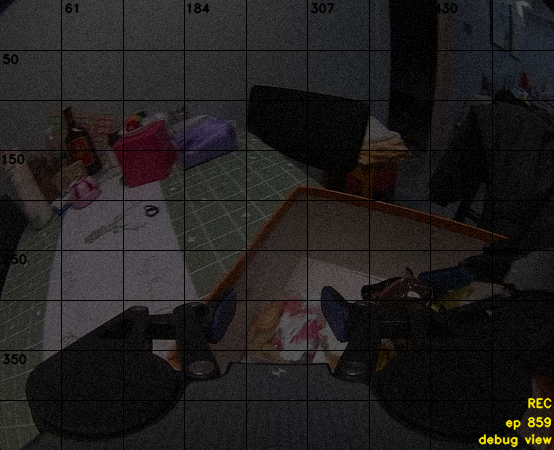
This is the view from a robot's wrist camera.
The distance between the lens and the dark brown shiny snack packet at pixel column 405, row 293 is 0.172 m.
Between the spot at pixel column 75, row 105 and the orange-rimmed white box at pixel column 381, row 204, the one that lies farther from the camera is the spot at pixel column 75, row 105.
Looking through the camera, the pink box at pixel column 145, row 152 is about 0.513 m away.
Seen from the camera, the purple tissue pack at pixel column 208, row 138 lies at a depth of 0.568 m.
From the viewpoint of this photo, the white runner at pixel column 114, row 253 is 0.392 m away.
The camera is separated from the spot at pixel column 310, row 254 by 0.337 m.
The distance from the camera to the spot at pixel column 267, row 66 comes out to 0.812 m.
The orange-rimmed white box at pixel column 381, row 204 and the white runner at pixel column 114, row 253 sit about 0.424 m from each other.
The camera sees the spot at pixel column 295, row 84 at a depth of 0.908 m.
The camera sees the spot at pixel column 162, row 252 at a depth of 0.383 m.
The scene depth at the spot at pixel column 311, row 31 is 0.786 m.
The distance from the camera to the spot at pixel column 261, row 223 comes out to 0.410 m.
